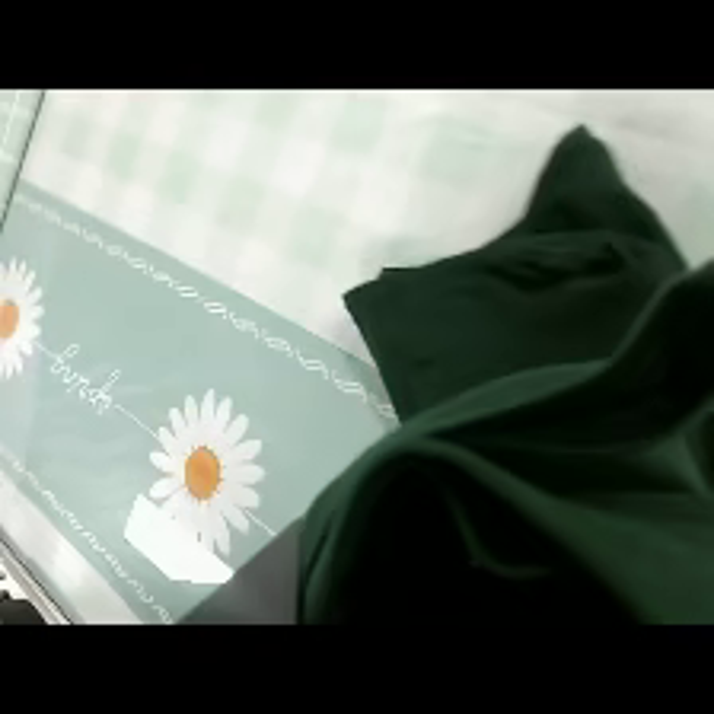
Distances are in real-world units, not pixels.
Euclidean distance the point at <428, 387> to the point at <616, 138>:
16.5 centimetres
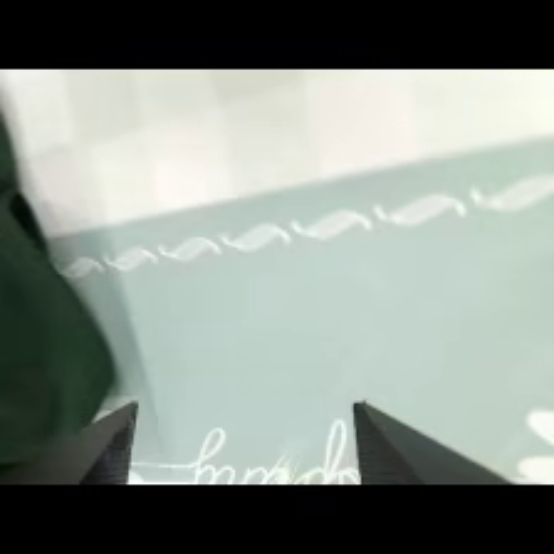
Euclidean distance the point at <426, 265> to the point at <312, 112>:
7.7 centimetres
